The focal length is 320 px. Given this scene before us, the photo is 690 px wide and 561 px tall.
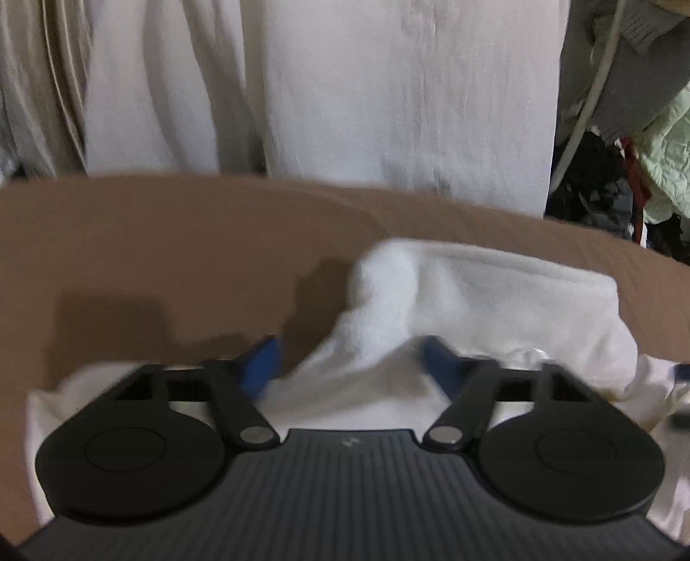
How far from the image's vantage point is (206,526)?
39mm

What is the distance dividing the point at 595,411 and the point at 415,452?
0.050m

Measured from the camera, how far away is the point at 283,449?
0.198ft

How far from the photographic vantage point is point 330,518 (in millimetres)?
44

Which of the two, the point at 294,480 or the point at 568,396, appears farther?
the point at 568,396

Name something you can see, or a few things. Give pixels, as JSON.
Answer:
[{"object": "brown table", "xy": [172, 241]}, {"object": "white fleece", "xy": [474, 297]}, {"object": "grey garment", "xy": [629, 77]}, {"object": "pale sheet", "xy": [388, 108]}]

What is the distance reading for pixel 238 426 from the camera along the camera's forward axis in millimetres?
66

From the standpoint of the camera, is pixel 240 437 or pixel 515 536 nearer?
pixel 515 536

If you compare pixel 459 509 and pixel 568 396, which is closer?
pixel 459 509

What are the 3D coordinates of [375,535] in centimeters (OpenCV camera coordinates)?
(0.4, 4.0, 4.0)

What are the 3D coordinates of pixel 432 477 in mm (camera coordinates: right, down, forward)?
(16, 37, 52)

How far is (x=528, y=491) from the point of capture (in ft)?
0.144

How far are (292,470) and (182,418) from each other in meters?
0.030

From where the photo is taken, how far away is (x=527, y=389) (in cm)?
8.3

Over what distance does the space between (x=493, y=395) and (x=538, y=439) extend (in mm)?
22

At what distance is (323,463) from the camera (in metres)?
0.057

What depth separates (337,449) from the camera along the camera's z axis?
0.200 feet

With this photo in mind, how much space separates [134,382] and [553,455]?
111 millimetres
